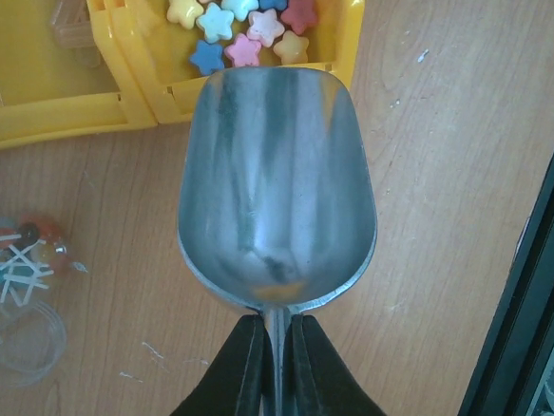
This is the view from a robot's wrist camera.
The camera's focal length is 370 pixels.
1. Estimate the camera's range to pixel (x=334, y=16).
about 20 cm
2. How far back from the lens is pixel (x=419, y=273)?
about 28 cm
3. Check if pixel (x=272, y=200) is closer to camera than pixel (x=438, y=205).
yes
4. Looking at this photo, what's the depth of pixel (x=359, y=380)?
about 30 cm
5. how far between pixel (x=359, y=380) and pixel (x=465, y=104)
about 23 cm
